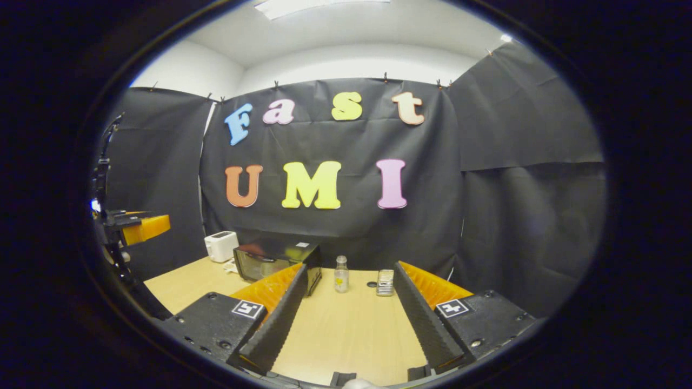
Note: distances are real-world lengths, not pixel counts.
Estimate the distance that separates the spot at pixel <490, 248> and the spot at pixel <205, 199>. 186.5cm
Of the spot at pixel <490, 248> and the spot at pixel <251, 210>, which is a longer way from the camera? The spot at pixel <251, 210>
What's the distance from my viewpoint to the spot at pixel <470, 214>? 81.1cm
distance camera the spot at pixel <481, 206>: 71.1cm
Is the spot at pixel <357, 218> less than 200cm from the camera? Yes
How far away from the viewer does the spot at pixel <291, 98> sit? 97.4cm
